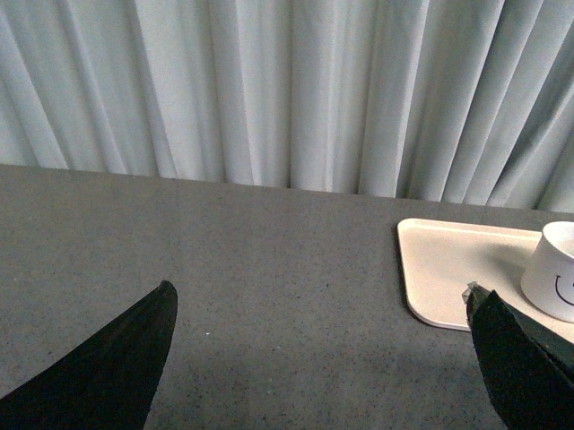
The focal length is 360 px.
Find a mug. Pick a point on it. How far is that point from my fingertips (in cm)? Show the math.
Where the fingertips would meet: at (318, 295), depth ~ 10.2 cm
Mug: at (547, 282), depth ~ 40.2 cm
Ahead = object depth - fingertip depth = 40.2 - 10.2 = 30.0 cm
Right of the fingertips ~ 28.7 cm
Down from the fingertips ~ 4.9 cm
Distance = sqrt(ahead**2 + right**2 + down**2) = sqrt(30.0**2 + 28.7**2 + 4.9**2) = 41.8 cm
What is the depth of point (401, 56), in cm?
53.5
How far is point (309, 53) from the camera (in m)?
0.56
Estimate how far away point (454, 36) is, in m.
0.52
